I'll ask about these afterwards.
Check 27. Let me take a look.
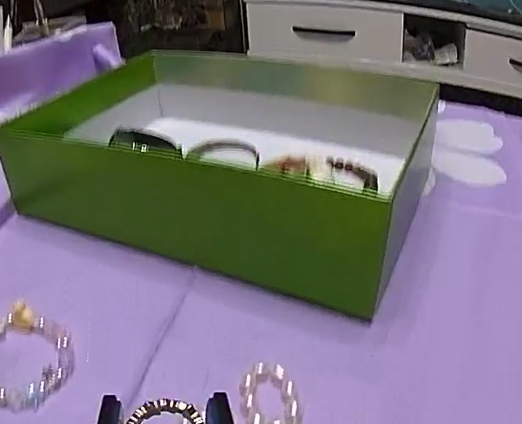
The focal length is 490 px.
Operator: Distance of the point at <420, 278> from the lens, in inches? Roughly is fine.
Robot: Approximately 11 inches
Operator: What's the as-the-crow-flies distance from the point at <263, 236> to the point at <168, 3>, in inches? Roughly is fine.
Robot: Approximately 76 inches
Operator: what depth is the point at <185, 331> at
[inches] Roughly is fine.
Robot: Approximately 10 inches
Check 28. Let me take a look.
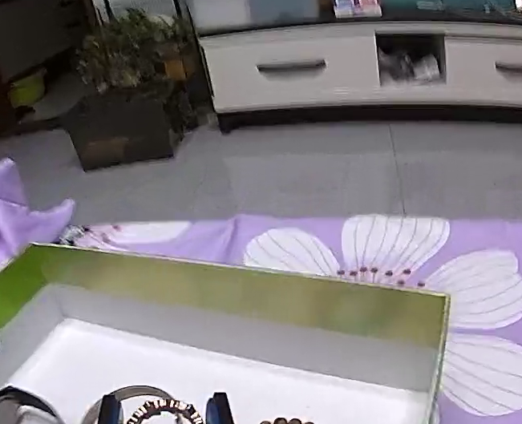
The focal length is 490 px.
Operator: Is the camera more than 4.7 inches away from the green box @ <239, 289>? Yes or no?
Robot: Yes
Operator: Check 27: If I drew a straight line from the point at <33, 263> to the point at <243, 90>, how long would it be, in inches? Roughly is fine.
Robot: Approximately 10 inches
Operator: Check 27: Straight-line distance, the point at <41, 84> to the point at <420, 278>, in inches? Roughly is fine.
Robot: Approximately 17 inches
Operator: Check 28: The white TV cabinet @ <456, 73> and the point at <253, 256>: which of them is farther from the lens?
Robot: The white TV cabinet @ <456, 73>
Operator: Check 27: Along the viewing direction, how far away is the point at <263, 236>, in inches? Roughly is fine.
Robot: Approximately 10 inches
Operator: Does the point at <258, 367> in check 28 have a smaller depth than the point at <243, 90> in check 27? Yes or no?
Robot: Yes
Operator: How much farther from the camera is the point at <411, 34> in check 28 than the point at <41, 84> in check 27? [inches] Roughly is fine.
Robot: 43 inches
